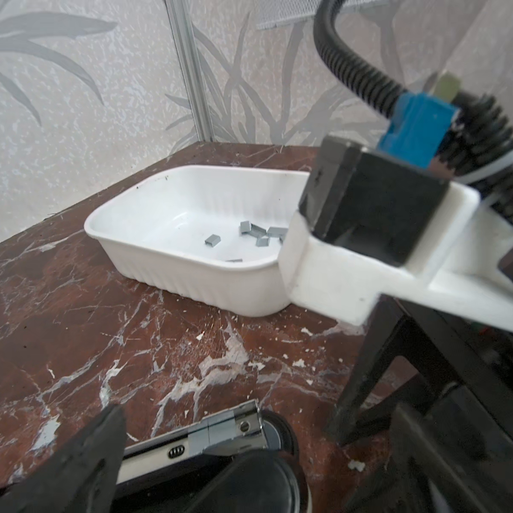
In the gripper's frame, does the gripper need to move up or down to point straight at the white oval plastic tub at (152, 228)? Down.
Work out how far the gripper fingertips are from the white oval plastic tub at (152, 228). 328 millimetres.
